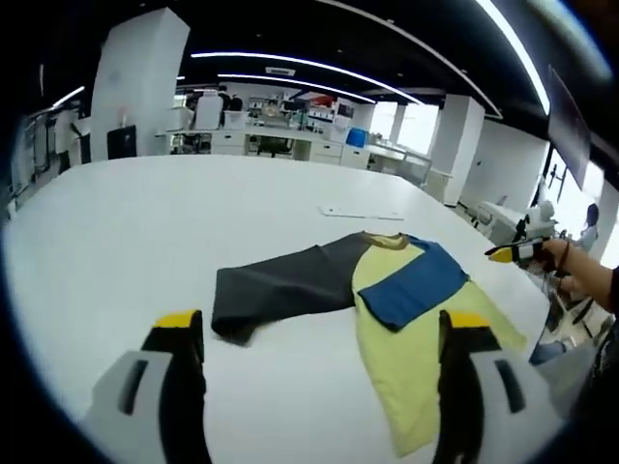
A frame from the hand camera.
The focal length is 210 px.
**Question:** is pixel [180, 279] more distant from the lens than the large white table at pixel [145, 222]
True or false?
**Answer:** false

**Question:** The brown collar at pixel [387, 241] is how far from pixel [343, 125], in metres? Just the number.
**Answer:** 2.373

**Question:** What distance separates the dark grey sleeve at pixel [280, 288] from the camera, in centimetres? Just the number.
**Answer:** 27.5

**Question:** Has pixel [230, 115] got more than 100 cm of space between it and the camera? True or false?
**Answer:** true

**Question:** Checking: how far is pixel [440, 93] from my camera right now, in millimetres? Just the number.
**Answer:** 3645

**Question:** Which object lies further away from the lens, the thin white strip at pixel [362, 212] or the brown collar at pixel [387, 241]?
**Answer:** thin white strip

